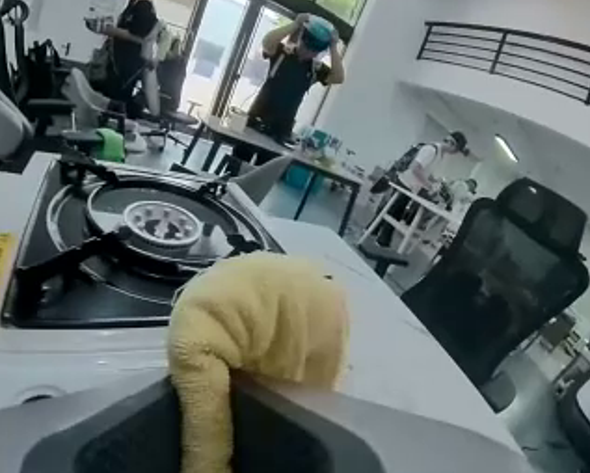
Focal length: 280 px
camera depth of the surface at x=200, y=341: 8 cm
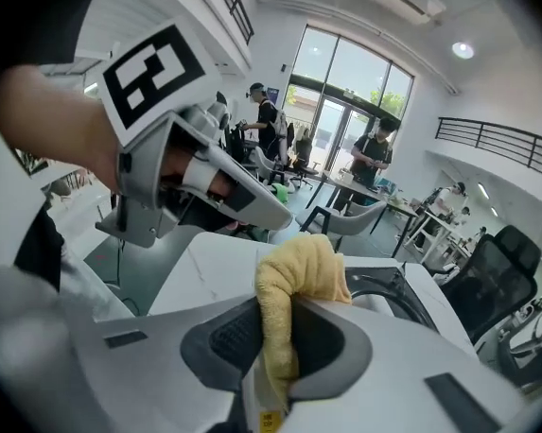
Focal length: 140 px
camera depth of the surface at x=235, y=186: 10 cm
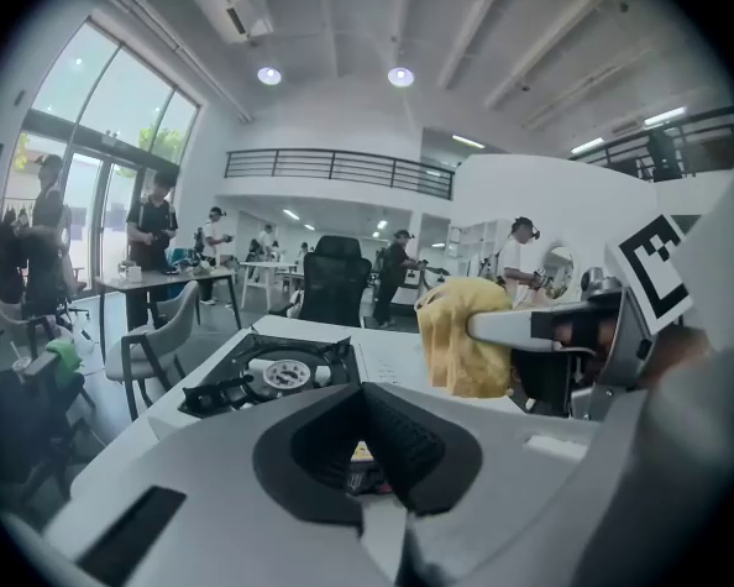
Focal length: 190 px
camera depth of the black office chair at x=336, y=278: 140 cm
